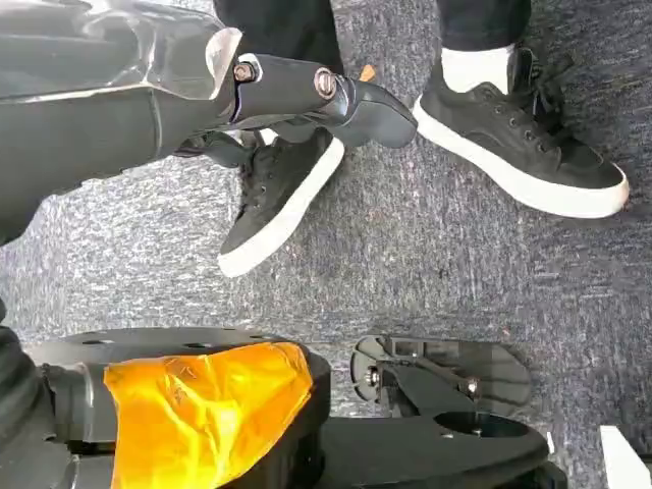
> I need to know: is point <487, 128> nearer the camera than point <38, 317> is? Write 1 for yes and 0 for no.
1
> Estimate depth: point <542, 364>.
61.9 centimetres
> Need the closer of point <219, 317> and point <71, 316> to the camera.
point <219, 317>
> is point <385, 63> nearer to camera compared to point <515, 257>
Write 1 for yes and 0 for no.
0
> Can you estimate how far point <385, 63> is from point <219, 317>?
54.4 centimetres
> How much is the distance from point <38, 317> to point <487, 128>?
99.8 centimetres
